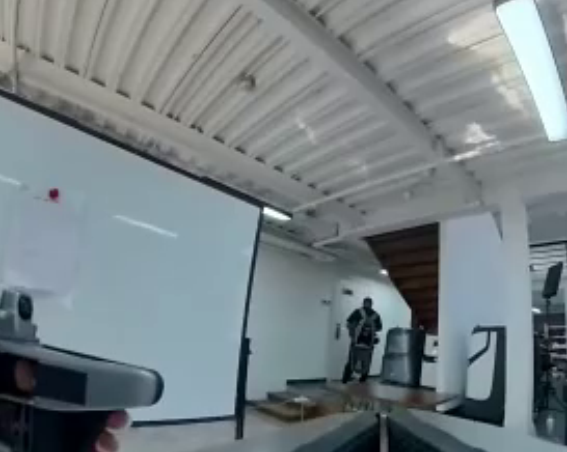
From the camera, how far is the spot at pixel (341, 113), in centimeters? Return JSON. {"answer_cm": 253.2}
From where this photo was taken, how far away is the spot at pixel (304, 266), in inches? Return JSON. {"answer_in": 221.0}
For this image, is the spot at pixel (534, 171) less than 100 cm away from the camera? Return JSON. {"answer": false}
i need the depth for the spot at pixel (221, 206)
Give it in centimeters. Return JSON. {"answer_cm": 137.3}
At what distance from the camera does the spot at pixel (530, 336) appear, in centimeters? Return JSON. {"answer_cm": 212.3}
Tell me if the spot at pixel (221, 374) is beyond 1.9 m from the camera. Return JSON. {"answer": false}
